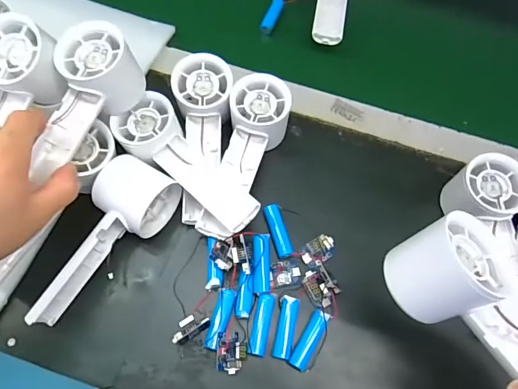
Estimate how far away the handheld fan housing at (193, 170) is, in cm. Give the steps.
Endpoints: (133, 106), (241, 229)
Physical span ≈ 14.8 cm
Span in the image = √((241 − 133)² + (229 − 106)²) = 164 px
Focal length ≈ 400 px
Depth = focal length × physical span ÷ span in the image = 400 × 14.8 ÷ 164 = 36.1 cm
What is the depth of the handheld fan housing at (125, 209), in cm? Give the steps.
Endpoints: (137, 158), (51, 326)
Physical span ≈ 16.5 cm
Span in the image = √((137 − 51)² + (326 − 158)²) = 189 px
Depth = focal length × physical span ÷ span in the image = 400 × 16.5 ÷ 189 = 34.9 cm
